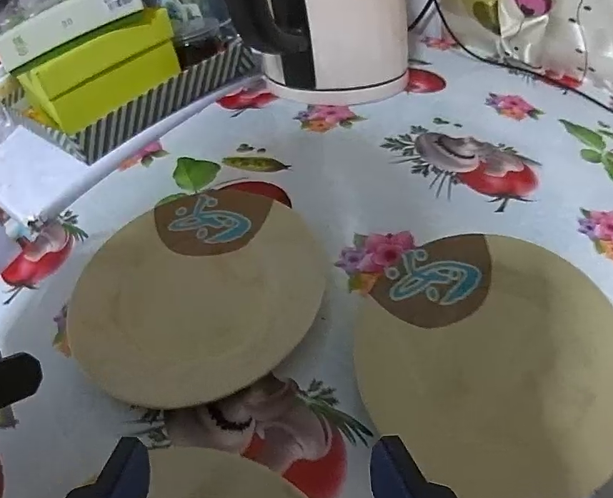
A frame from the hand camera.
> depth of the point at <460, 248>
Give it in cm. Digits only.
23
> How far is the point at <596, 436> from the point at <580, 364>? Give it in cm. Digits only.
4
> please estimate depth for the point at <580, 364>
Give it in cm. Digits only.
18
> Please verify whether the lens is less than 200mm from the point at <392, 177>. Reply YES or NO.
NO
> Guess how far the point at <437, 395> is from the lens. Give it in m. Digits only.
0.18
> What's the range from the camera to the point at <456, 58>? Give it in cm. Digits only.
46
